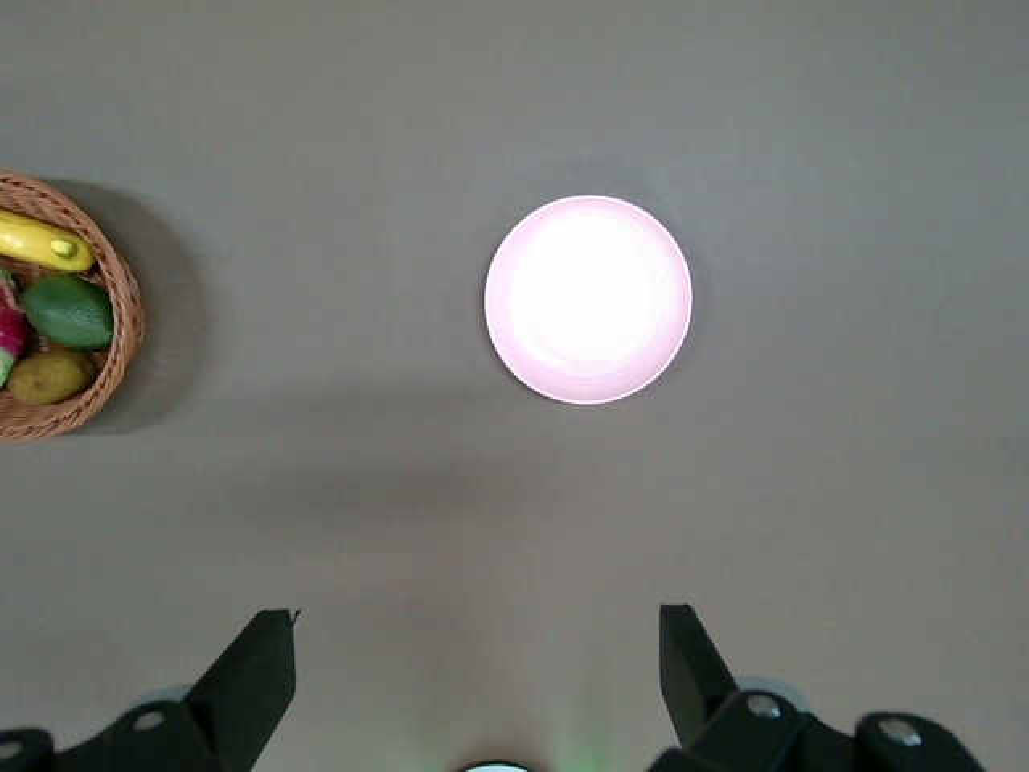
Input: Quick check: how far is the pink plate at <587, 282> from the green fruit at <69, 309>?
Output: ~46.9 centimetres
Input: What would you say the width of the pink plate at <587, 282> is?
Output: ~19.5 centimetres
